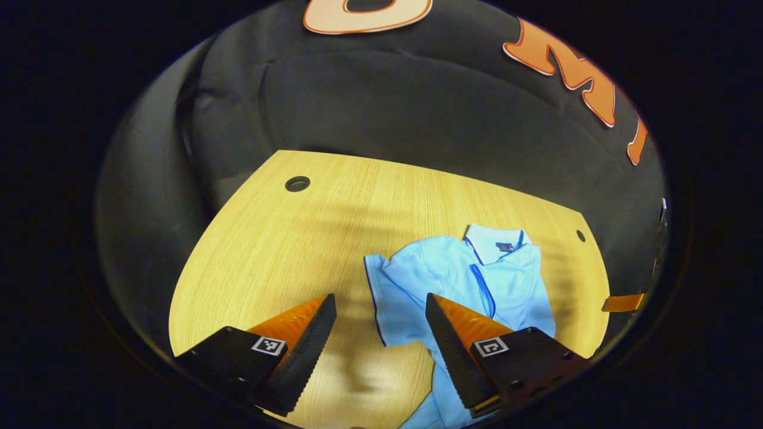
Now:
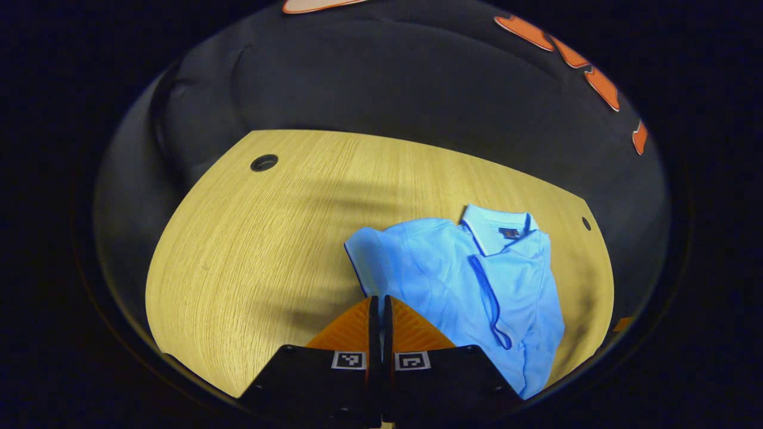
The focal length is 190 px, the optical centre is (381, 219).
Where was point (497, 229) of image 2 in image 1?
[494, 244]
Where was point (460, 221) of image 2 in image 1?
[464, 238]
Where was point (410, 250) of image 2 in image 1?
[425, 261]
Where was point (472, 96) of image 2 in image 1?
[476, 129]
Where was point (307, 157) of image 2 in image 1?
[336, 181]
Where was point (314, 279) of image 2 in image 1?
[352, 282]
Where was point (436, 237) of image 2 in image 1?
[445, 251]
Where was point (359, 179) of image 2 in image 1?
[383, 202]
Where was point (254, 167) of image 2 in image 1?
[288, 186]
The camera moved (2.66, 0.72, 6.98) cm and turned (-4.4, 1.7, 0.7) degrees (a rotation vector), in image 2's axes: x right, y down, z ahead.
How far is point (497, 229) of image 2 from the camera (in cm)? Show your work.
Match in image 1: (494, 244)
Lens distortion: too large to triangulate
Estimated depth ≈ 26.0 cm
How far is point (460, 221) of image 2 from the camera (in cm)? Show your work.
Match in image 1: (464, 238)
Lens distortion: small
Corrected for the turn = (464, 238) rotated by (4.4, -1.7, -0.7) degrees = (457, 222)
Parallax in x = 457 - 460 = -3 px, too small to triangulate
Estimated depth ≈ 27.2 cm
